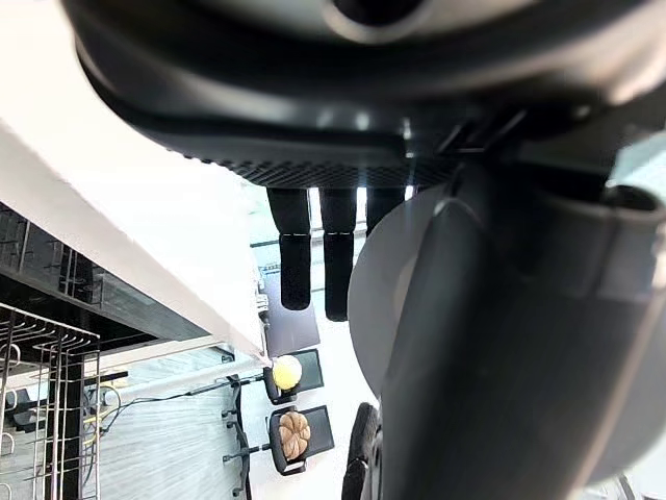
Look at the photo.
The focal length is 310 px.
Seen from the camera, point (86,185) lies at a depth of 6.9 inches.
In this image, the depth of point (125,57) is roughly 1.8 inches.
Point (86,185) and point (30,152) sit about 1.5 inches from each other.
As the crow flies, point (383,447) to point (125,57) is 3.0 inches.
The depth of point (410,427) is 2.1 inches.
